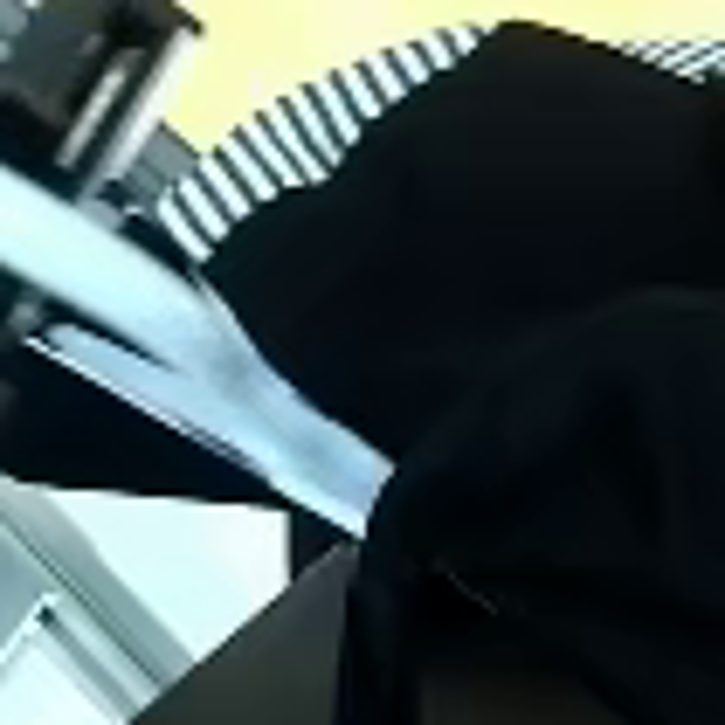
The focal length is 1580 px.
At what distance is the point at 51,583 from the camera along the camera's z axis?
0.628m

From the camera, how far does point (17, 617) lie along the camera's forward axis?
62.8cm

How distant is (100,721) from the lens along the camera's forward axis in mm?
608

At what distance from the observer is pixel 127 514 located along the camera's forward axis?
0.625 meters

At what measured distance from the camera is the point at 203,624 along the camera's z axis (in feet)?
1.963

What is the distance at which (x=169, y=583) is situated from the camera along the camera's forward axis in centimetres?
60.9
